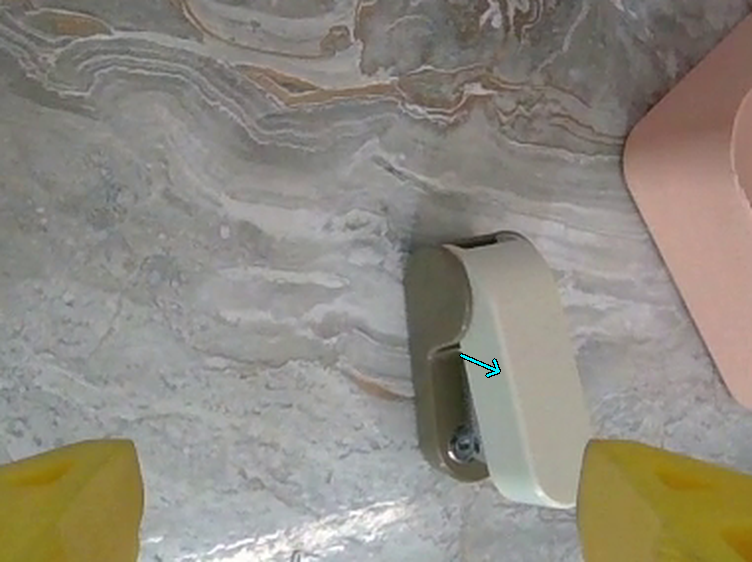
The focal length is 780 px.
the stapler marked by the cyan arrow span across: 4.3cm
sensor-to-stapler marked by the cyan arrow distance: 17.9cm
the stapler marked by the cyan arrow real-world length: 6.3cm
